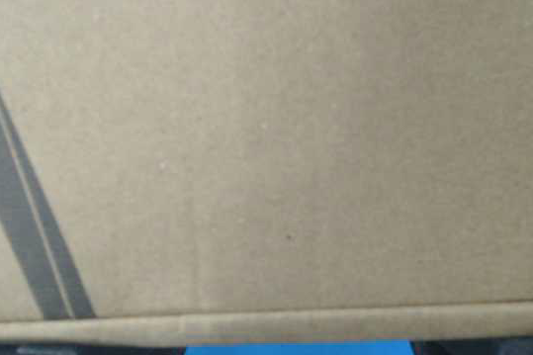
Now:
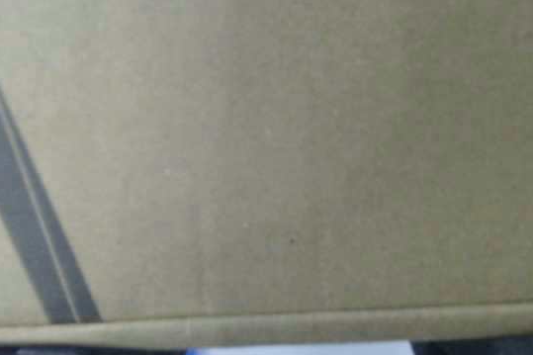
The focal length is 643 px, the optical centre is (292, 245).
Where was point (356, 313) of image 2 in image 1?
moved
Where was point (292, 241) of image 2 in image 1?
moved
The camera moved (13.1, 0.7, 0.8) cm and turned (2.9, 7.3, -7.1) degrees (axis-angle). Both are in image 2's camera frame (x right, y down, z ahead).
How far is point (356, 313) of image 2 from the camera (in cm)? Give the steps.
Match in image 1: it moved, so can't triangulate
Estimated depth ≈ 9.7 cm
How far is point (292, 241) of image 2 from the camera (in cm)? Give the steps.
Match in image 1: it moved, so can't triangulate
Estimated depth ≈ 9.4 cm
